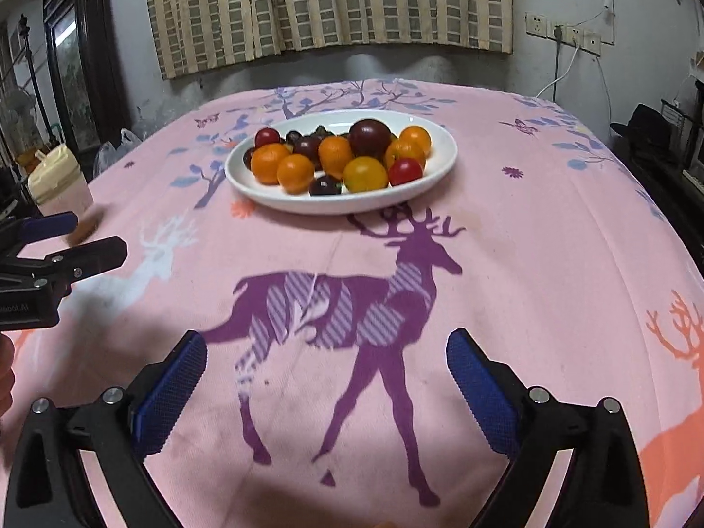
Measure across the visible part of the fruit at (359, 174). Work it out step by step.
Actual span ≈ 3.8 cm
Opposite edges: (343, 176), (386, 171)
Span in pixels = √((386 − 343)² + (176 − 171)²) = 43 px
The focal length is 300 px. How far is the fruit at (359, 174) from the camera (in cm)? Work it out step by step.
Depth = focal length × actual span / span in pixels = 300 × 3.8 / 43 = 26.5 cm
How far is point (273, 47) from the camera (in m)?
0.812
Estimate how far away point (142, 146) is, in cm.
52.0
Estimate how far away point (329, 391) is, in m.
0.149
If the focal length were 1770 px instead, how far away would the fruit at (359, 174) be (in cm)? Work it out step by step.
Depth = focal length × actual span / span in pixels = 1770 × 3.8 / 43 = 156.4 cm
